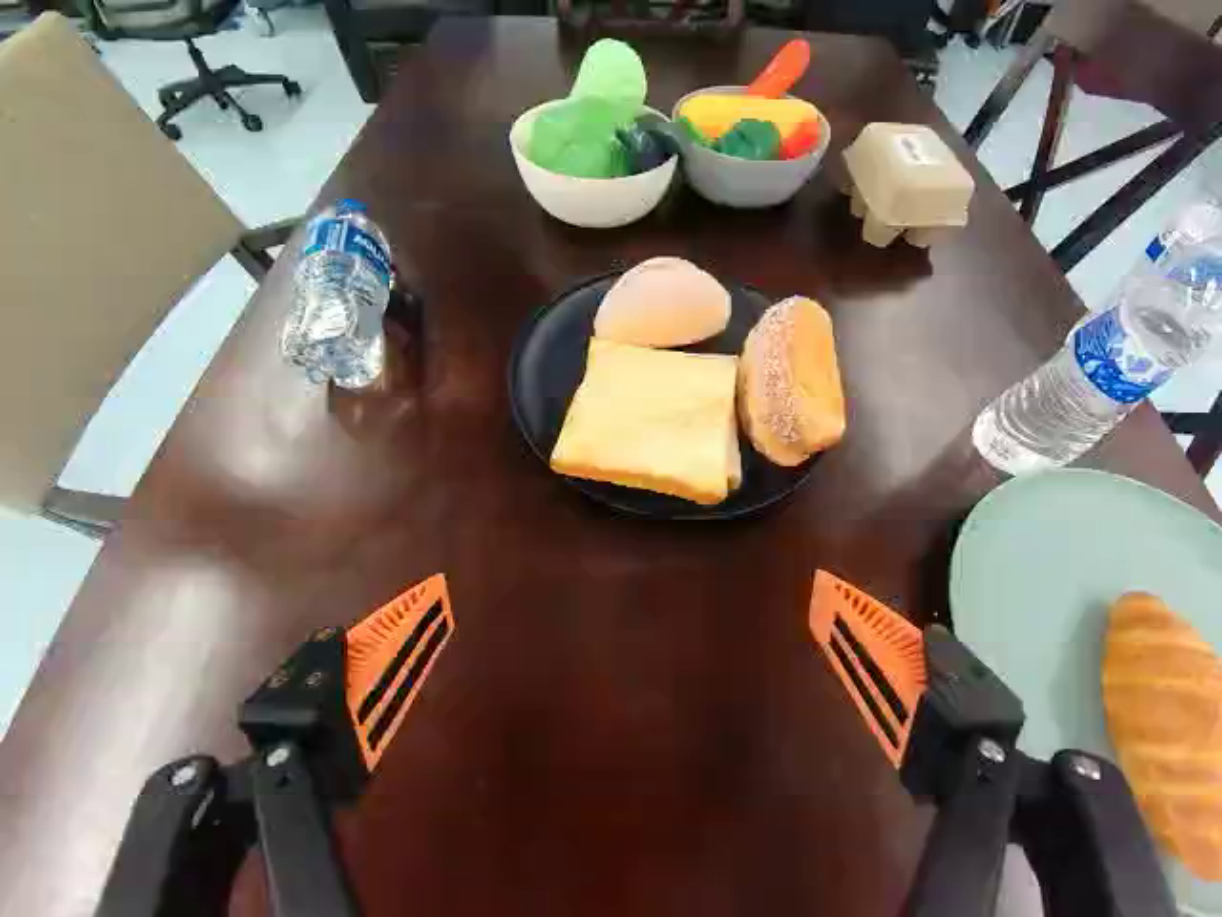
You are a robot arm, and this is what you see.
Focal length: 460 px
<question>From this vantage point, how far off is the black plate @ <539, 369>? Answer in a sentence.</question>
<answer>The camera is separated from the black plate @ <539, 369> by 35.7 centimeters.</answer>
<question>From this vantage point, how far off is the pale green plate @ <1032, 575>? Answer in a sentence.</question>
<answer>The camera is separated from the pale green plate @ <1032, 575> by 29.0 centimeters.</answer>
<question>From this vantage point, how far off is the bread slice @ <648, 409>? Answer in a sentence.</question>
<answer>The camera is separated from the bread slice @ <648, 409> by 30.1 centimeters.</answer>
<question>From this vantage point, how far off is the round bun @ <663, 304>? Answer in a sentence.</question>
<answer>The camera is separated from the round bun @ <663, 304> by 34.5 centimeters.</answer>
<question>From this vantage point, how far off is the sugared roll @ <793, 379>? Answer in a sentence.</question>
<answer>The camera is separated from the sugared roll @ <793, 379> by 29.7 centimeters.</answer>
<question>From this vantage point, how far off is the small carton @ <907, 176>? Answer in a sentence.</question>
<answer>The camera is separated from the small carton @ <907, 176> by 42.8 centimeters.</answer>
